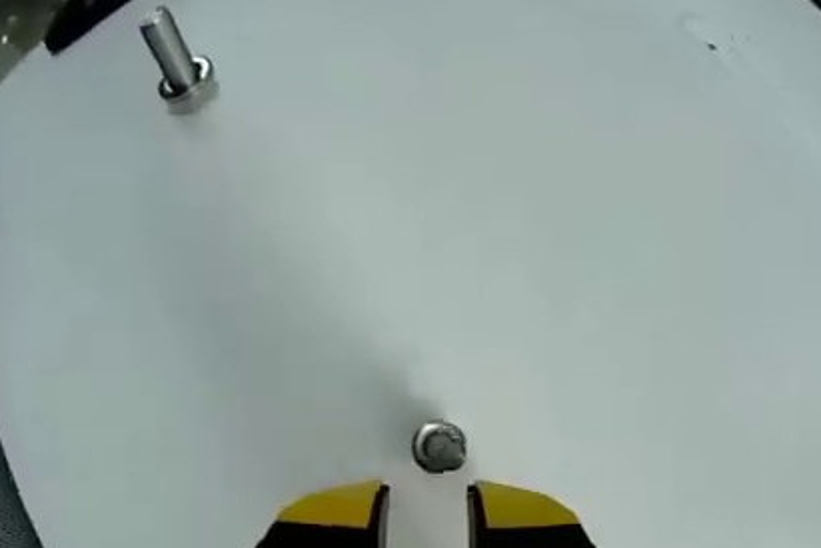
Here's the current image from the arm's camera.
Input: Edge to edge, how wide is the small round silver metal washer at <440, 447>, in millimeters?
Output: 21 mm
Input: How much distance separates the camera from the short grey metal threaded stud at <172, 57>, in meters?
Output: 0.177 m
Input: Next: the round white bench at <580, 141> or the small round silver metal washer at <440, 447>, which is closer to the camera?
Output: the small round silver metal washer
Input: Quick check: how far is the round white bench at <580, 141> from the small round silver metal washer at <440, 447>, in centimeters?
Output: 16.9 cm
